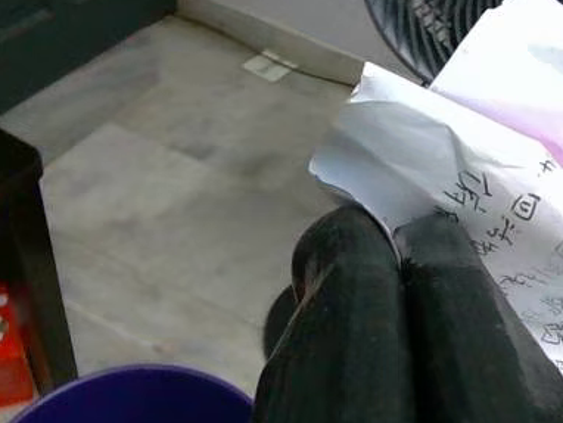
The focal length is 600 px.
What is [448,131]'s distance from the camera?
8.7cm

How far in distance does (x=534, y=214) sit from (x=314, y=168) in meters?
0.04

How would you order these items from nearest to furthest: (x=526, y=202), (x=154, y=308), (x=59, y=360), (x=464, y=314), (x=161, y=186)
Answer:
(x=464, y=314), (x=526, y=202), (x=59, y=360), (x=154, y=308), (x=161, y=186)

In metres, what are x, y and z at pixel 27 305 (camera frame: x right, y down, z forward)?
(-0.275, 0.103, 0.681)

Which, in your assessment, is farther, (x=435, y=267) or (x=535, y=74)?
(x=535, y=74)

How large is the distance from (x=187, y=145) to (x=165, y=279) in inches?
12.84

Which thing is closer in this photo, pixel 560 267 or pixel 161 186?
pixel 560 267

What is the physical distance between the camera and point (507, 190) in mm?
87

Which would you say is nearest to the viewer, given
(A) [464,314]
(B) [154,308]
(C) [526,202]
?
(A) [464,314]

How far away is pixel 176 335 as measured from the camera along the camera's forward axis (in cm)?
92.2

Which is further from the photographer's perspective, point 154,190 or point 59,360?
point 154,190

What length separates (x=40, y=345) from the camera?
28.87 inches

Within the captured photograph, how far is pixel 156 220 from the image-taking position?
1.06m

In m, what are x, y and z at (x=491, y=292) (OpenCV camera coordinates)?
(0.025, 0.010, 0.069)

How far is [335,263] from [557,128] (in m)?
0.05

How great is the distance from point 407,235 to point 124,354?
0.87 m

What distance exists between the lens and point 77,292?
95.1 cm

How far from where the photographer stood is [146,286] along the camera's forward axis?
0.97 metres

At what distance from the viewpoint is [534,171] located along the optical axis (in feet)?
0.28

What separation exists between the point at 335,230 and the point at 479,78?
0.04 metres

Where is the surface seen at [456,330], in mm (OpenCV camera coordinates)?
(18, 13, 61)

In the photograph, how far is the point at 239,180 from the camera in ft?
3.82

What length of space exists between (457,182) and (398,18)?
444 mm
